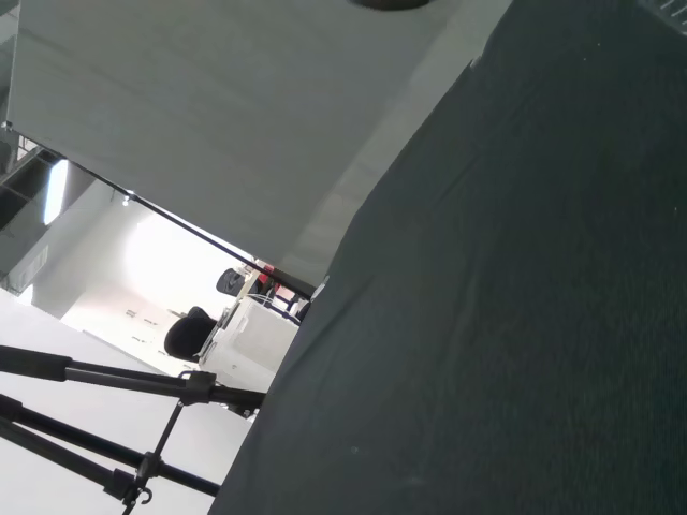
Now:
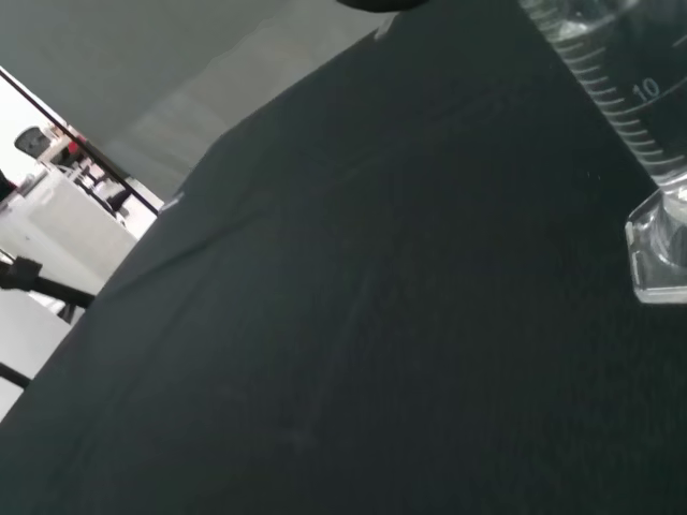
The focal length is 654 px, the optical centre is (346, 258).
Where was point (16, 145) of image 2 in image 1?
[218, 288]
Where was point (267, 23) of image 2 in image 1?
[392, 107]
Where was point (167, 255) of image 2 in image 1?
[316, 334]
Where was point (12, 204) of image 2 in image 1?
[215, 338]
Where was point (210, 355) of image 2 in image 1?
[346, 414]
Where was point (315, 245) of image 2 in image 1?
[428, 271]
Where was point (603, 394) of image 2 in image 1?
out of view
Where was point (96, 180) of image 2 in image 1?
[289, 302]
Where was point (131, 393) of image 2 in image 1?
[287, 473]
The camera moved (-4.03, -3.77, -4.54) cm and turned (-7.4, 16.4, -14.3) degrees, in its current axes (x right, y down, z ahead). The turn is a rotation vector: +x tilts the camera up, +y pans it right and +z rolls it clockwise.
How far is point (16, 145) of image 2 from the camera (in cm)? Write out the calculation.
Match in image 1: (218, 288)
Lens distortion: small
Without the rotation = (218, 288) rotated by (7.4, -16.4, 14.3) degrees = (13, 141)
Parallax in y = 141 - 145 = -4 px, too small to triangulate
Depth: about 670.8 cm
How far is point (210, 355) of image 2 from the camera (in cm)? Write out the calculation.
Match in image 1: (346, 414)
Lens distortion: small
Without the rotation = (346, 414) rotated by (7.4, -16.4, 14.3) degrees = (128, 304)
Parallax in x = 128 - 210 = -82 px
Pixels from centre = 128 - 346 = -218 px
Depth = (focal length * move right - pixels from centre * move ahead) / parallax = (654 * (-4.03) - (-218) * (-4.54)) / (-82) = (-2635.62 - 989.72) / (-82) = -3625.34 / (-82) = 44.2 cm
